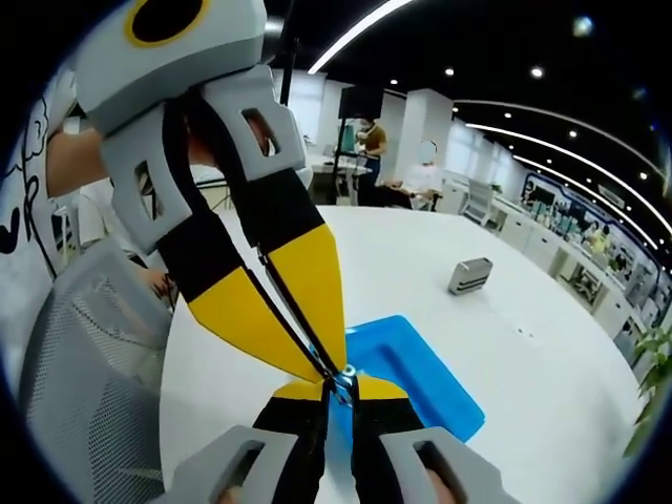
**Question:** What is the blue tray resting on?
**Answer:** The blue tray is resting on the white table.

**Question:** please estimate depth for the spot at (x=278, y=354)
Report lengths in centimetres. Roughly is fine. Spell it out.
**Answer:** six centimetres

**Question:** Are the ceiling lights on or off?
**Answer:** They're on.

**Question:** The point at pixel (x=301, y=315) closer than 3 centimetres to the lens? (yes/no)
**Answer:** no

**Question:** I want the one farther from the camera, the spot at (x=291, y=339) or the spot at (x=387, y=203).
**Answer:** the spot at (x=387, y=203)

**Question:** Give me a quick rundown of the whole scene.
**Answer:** Two hand-held grippers with yellow and black fingers meet over a blue tray on a white table, with small shiny metallic items at their tips. A small grey metallic object sits farther back on the table. Behind it is an open office with a black ceiling, strip lights, chairs, desks and a few people.

